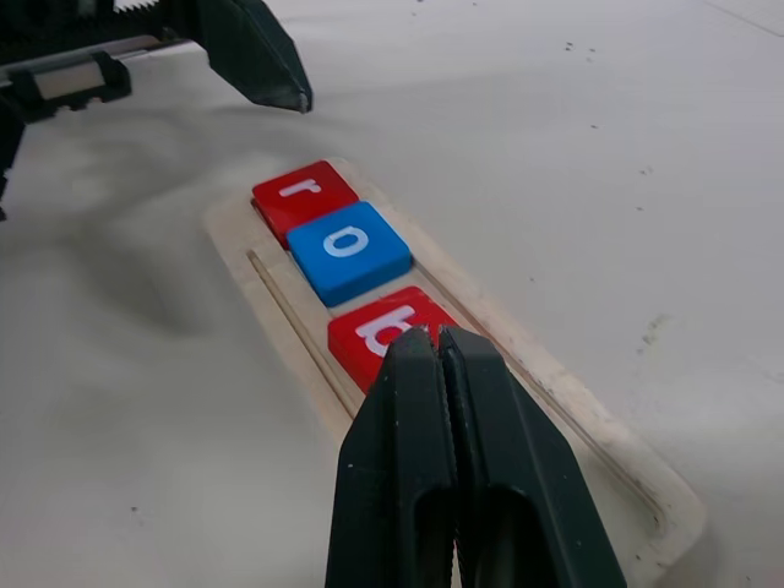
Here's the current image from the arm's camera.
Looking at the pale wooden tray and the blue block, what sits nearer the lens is the pale wooden tray.
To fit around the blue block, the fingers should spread 1.2 in.
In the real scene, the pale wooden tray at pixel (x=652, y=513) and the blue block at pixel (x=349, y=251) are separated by 4.1 in, point to point.
